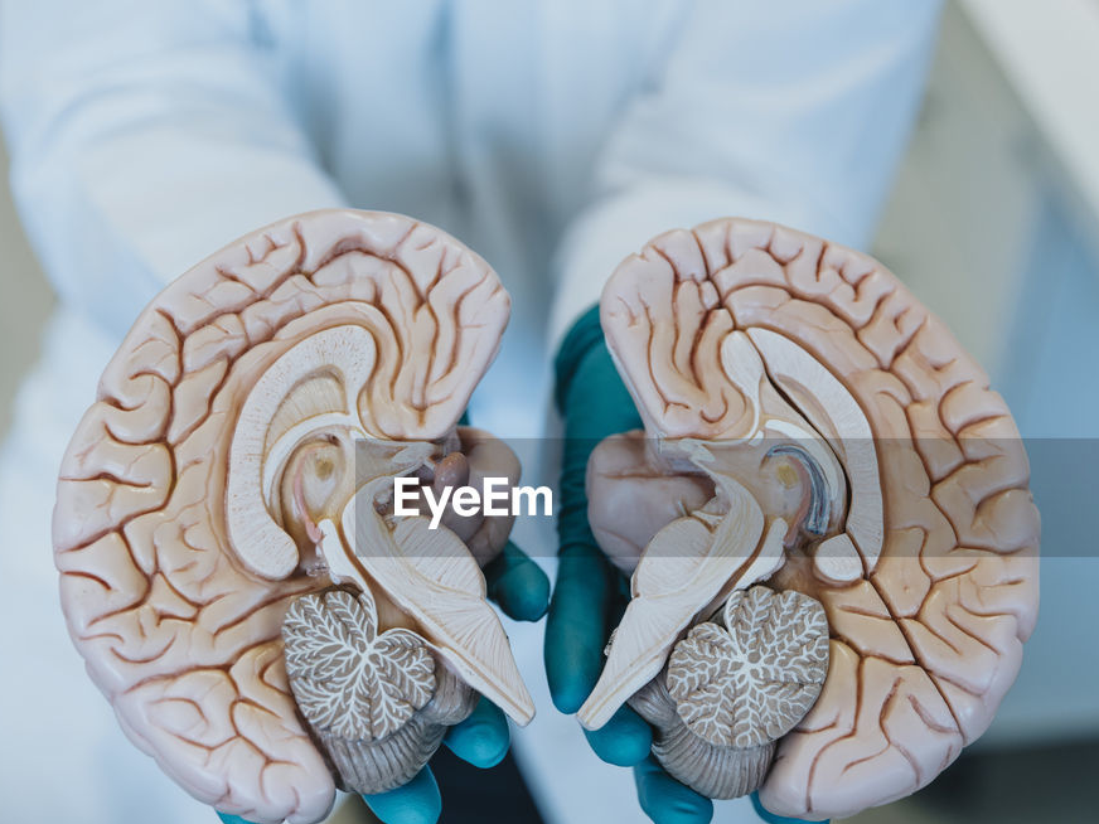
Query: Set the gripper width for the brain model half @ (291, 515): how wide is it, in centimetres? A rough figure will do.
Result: 15 centimetres
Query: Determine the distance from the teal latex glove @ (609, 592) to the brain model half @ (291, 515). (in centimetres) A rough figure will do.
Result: 9 centimetres
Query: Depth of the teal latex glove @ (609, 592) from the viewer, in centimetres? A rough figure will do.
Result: 45 centimetres
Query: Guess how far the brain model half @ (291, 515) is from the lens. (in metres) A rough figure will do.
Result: 0.40 metres
